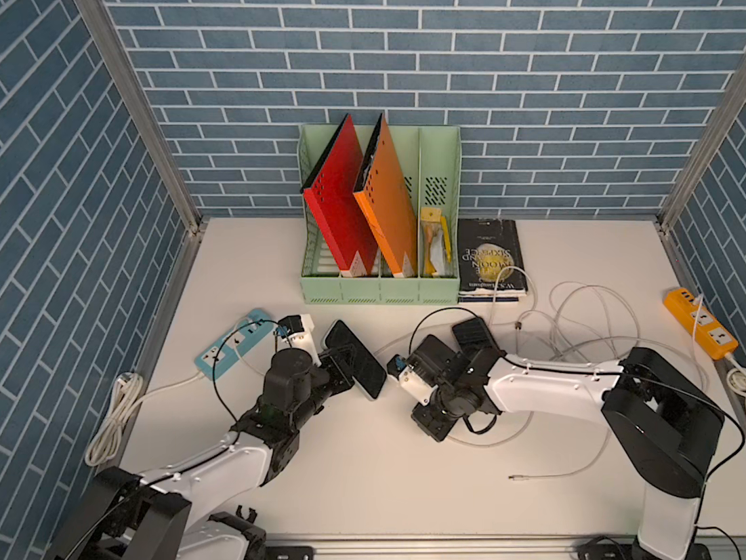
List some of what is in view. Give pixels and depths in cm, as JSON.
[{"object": "green plastic file organizer", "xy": [428, 158], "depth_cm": 109.0}, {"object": "red folder", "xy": [328, 189], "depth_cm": 88.5}, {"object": "orange folder", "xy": [381, 192], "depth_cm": 96.1}, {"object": "yellow small booklet", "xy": [437, 236], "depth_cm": 114.1}]
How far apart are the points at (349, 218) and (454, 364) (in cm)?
32.1
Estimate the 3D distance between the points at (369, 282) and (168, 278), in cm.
51.2
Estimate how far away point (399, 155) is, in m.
1.087
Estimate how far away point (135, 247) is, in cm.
101.6
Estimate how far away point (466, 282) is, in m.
1.077
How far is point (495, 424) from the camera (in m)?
0.748
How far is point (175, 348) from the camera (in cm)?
100.2
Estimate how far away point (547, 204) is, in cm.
124.4
